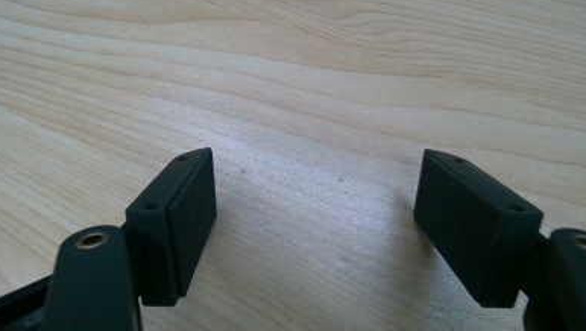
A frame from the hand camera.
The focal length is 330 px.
deeper object, the surface at 308,87 vs the surface at 465,6 = surface at 465,6
the surface at 565,113 distance from lens (cm) = 12
est. distance the surface at 267,228 to the surface at 308,87 (cm) = 6
the surface at 267,228 depth from viewpoint (cm) = 10
Euclidean distance the surface at 565,113 to the surface at 418,6 (cm) = 8
nearest to cam (the surface at 380,283|the surface at 450,78) = surface at 380,283
